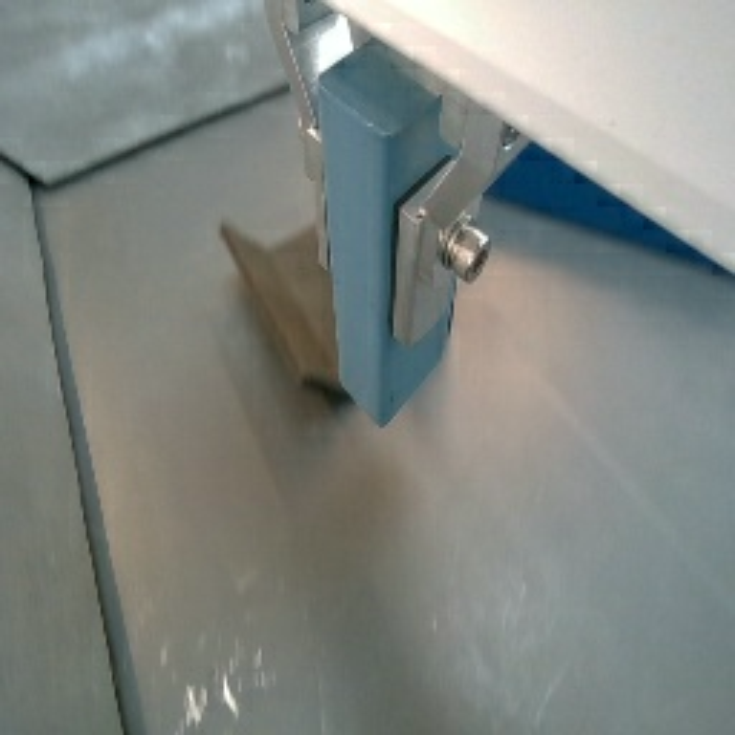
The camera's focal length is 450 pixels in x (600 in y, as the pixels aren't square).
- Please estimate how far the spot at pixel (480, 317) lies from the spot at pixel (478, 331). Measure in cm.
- ~1.0cm
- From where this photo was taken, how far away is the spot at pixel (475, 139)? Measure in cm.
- ~9.7cm
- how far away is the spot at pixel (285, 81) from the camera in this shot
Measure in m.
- ~0.464m
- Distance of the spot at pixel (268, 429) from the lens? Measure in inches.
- ~10.4in
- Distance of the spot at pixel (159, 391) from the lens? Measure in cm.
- ~28.2cm
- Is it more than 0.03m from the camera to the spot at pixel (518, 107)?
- Yep
